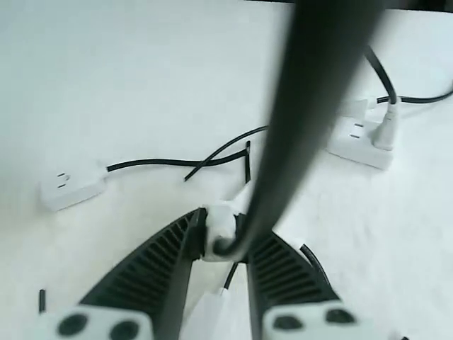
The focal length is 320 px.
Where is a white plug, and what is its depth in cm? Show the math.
Location: (68, 187)
Edges: (67, 169), (80, 201)
Size in the image = sqrt((80 - 67)**2 + (201 - 169)**2) = 35 px
Real size ~ 3.0 cm
Distance = focal length * real size / size in the image = 320 * 3.0 / 35 = 27.4 cm
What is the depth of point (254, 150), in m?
0.26
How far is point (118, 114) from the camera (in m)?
0.31
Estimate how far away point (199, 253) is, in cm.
12.6
